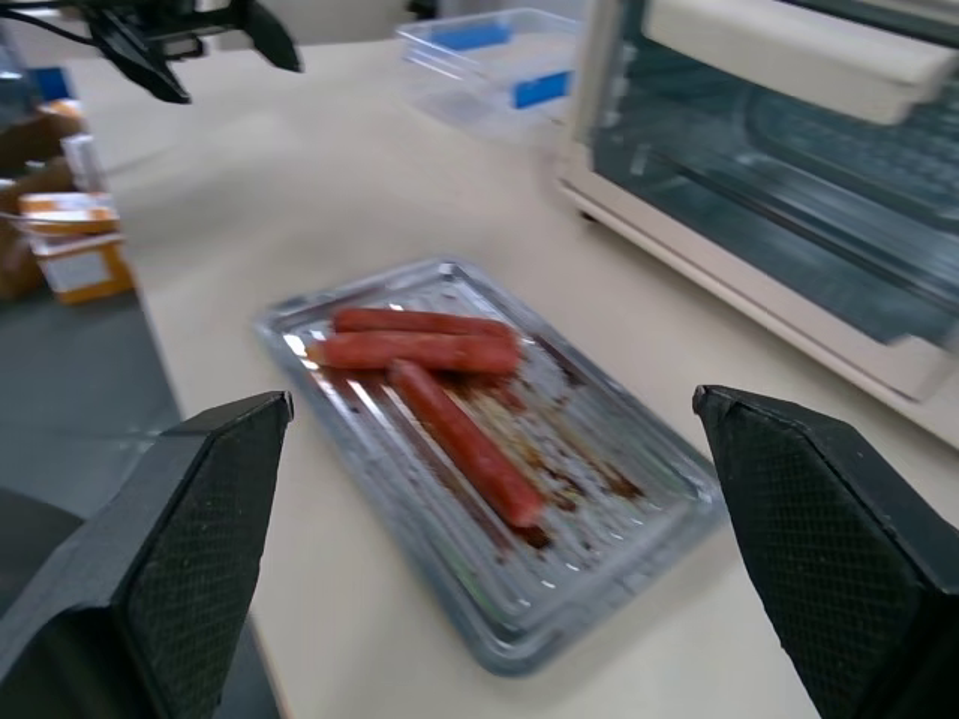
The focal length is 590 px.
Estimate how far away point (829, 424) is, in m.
0.076
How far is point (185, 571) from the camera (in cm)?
6.4
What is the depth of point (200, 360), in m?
0.322
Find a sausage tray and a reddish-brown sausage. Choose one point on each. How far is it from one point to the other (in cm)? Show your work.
Sausage tray: pixel (634, 498), depth ≈ 27.5 cm
Reddish-brown sausage: pixel (477, 457), depth ≈ 26.4 cm
Offset across the image ≈ 7.6 cm
Depth offset = 27.5 − 26.4 = 1.1 cm
Distance = √(offset across the image² + depth offset²) = √(7.6² + 1.1²) = 7.7 cm
